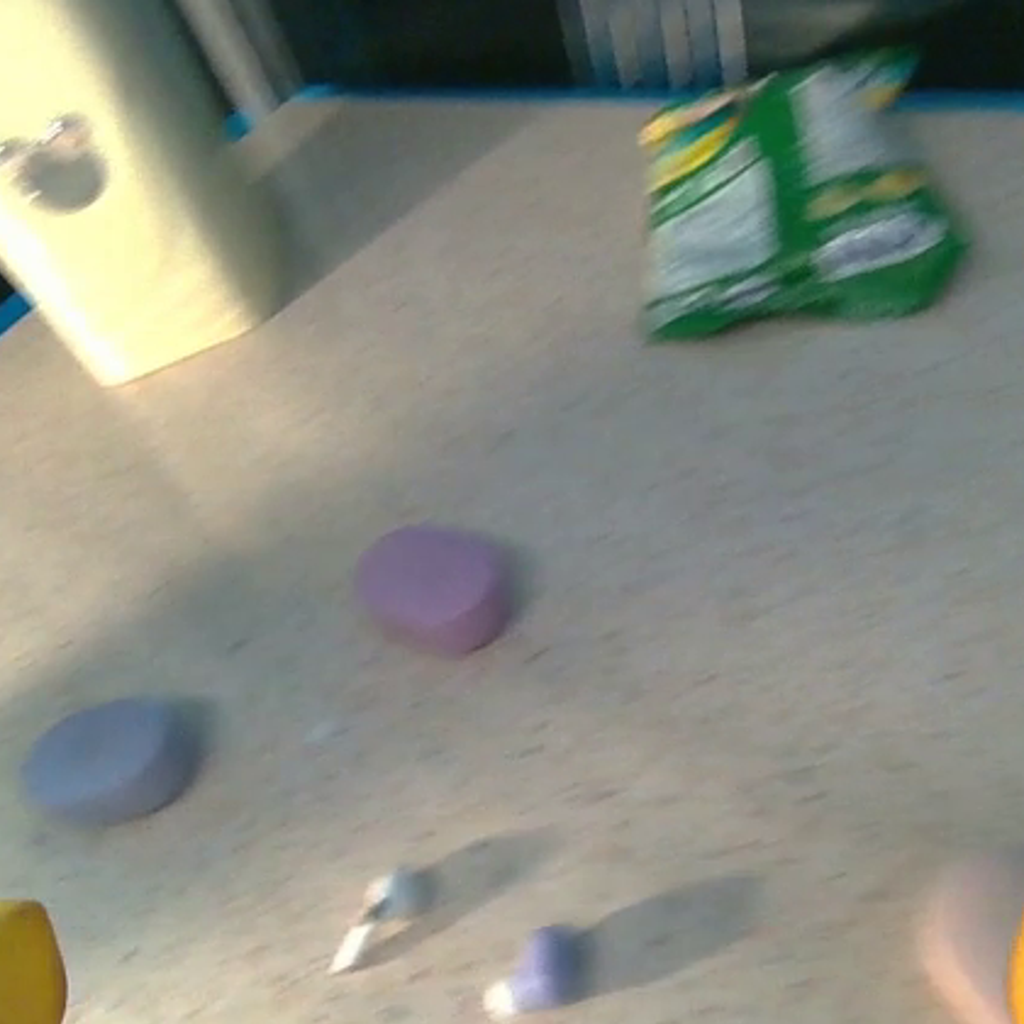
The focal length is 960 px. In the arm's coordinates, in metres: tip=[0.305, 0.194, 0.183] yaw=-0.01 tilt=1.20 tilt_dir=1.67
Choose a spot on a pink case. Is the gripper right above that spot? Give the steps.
Pink case: at (974, 939)
Where the gripper would land: below the image
Offset right in the image ≈ 0.063 m
Offset up in the image ≈ 0.049 m
Image right, in the arm's axes = (cos(yaw), sin(yaw)) = (cos(-0.01), sin(-0.01)) = (1.000, -0.010)
Image up, in the arm's axes = (-sin(yaw), cos(yaw)) = (0.010, 1.000)
Move = offset right · image right + offset up · image up = 0.063 · (1.000, -0.010) + 0.049 · (0.010, 1.000) = (0.063, 0.048) m
Target = tip + move = (0.305, 0.194) + (0.063, 0.048) = (0.368, 0.242) m
Length of the move = √(0.063² + 0.048²) = 0.079 m
Lined up (within 0.02 m)? 0.079 ≥ 0.02, so no
